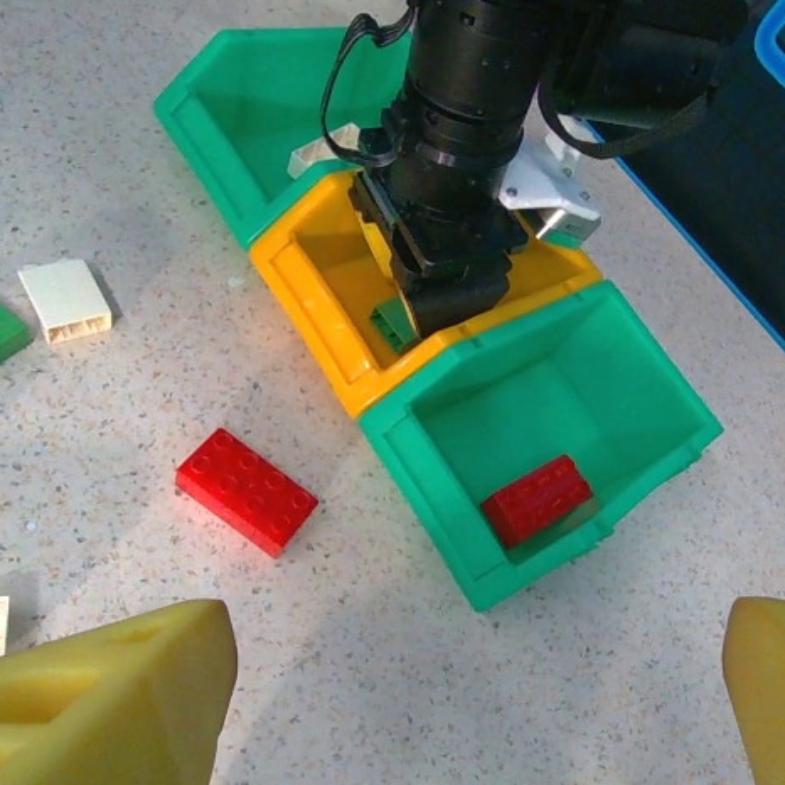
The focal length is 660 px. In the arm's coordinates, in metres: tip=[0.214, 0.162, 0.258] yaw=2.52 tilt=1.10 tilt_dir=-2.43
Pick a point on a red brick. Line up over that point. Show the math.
Red brick: pixel (534, 496)
Where the gripper would land: (234, 762)
Gap right in the image ≈ 0.142 m
Gap up in the image ≈ 0.141 m
Image right, in the arm's axes = (cos(yaw), sin(yaw)) = (cos(2.52), sin(2.52)) = (-0.813, 0.582)
Image up, in the arm's axes = (-sin(yaw), cos(yaw)) = (-0.582, -0.813)
Move = gap right × image right + gap up × image up = 0.142 × (-0.813, 0.582) + 0.141 × (-0.582, -0.813) = (-0.198, -0.032) m
Target = tip + move = (0.214, 0.162) + (-0.198, -0.032) = (0.016, 0.130) m
Distance to move = √((-0.198)² + (-0.032)²) = 0.201 m
Lined up to begin with (within 0.02 m)? 0.201 ≥ 0.02, so no
